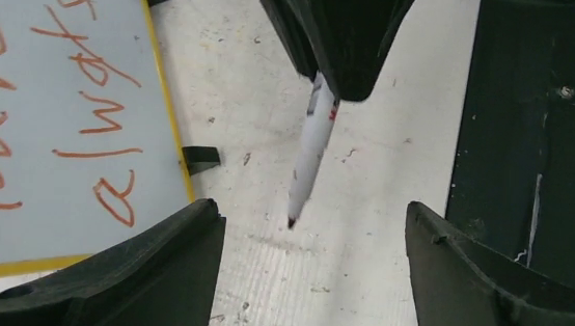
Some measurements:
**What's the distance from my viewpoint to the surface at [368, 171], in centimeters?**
33.9 centimeters

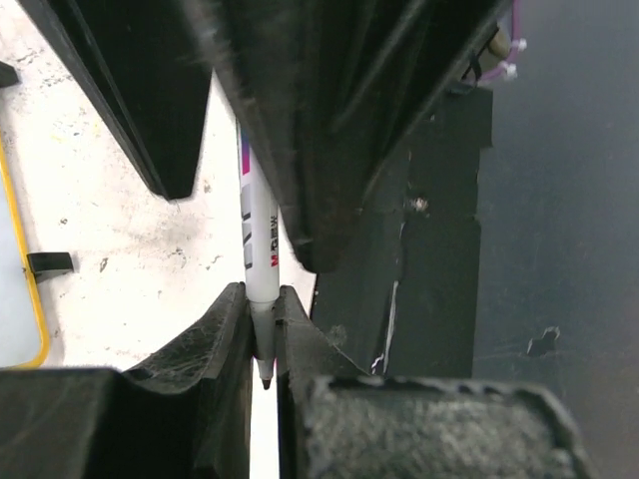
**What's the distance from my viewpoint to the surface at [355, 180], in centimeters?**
9.4 centimeters

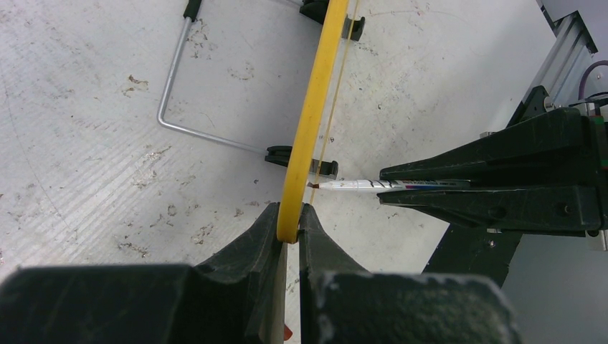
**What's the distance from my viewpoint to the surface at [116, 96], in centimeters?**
24.1 centimeters

